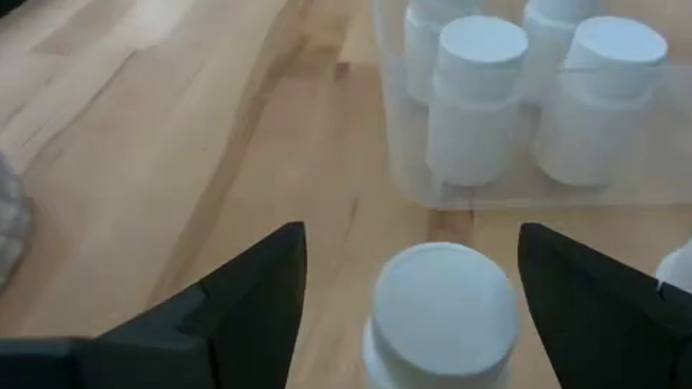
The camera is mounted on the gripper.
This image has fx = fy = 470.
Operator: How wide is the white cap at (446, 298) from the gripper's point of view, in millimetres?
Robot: roughly 37 millimetres
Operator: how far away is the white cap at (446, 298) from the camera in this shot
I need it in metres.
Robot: It's roughly 0.121 metres from the lens.
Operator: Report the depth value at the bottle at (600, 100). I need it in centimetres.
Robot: Roughly 19.1 centimetres from the viewpoint.
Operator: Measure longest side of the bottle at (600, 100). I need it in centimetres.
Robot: My estimate is 7.9 centimetres.
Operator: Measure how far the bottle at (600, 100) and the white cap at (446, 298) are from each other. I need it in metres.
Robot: Somewhere around 0.119 metres.
